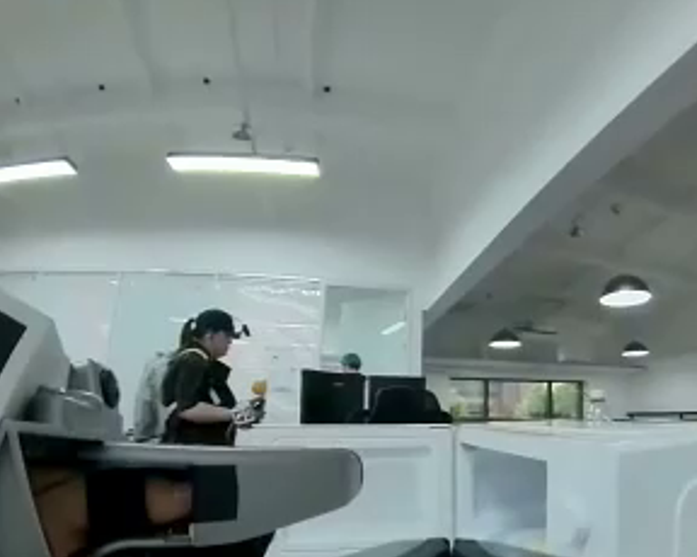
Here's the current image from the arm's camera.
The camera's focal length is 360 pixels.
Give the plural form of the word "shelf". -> Shelves
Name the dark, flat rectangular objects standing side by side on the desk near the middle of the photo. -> They are computer monitors.
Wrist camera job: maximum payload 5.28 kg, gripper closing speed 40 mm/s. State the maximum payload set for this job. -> The maximum payload is 5.28 kg.
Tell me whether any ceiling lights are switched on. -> Yes, several ceiling lights are glowing.
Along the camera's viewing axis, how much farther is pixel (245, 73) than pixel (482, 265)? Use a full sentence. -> Pixel (245, 73) is more remote from the camera than pixel (482, 265) by 0.49 m.
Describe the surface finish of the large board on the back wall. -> It is smooth, pale and glossy, with streaky reflections of light on it.
